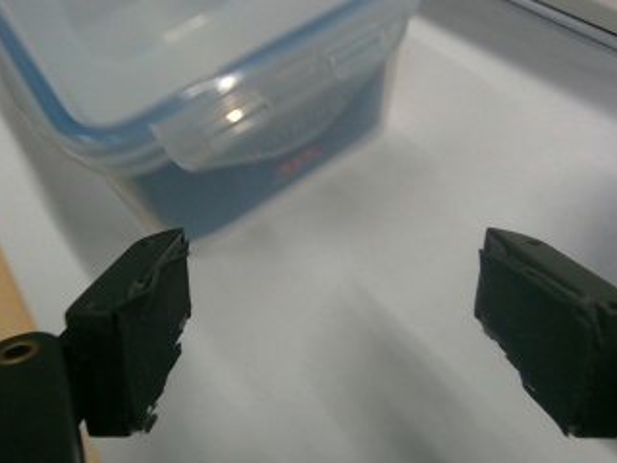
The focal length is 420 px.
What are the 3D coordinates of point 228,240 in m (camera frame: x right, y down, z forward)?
(-0.031, 0.003, 0.162)

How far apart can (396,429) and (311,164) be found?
0.10 m

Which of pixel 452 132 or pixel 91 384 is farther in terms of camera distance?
pixel 452 132

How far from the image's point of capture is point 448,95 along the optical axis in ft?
0.64

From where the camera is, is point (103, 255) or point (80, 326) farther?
point (103, 255)

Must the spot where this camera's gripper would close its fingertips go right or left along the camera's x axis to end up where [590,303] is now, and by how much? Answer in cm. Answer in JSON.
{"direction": "right", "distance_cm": 4.0}

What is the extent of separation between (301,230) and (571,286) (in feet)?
0.33

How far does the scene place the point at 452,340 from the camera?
139 mm

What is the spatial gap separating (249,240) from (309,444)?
0.07 metres

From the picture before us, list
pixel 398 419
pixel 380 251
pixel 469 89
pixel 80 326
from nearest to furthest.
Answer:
pixel 80 326 → pixel 398 419 → pixel 380 251 → pixel 469 89

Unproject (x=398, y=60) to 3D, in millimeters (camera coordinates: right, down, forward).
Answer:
(44, -85, 209)

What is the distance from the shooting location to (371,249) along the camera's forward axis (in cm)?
15.7

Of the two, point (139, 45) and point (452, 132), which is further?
point (139, 45)

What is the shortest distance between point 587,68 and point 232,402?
21.3cm

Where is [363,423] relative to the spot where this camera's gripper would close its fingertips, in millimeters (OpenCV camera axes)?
(11, 52, 15)

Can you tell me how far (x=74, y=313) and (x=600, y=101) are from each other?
219 millimetres

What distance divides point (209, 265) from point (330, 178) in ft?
0.20

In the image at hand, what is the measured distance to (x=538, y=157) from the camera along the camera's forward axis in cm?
17.5

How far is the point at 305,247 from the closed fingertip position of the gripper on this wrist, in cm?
4.7

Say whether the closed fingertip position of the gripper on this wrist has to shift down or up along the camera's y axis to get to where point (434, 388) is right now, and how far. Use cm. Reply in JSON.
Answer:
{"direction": "down", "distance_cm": 4.3}

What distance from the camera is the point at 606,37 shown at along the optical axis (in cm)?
20.1

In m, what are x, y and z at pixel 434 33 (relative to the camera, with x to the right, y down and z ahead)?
(0.066, -0.103, 0.219)

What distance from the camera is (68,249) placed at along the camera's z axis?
16.3cm

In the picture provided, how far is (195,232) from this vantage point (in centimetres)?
16.0

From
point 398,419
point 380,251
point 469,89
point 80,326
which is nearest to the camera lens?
point 80,326

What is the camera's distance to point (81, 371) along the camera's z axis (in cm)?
6.8

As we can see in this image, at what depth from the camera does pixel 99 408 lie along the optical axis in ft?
0.23
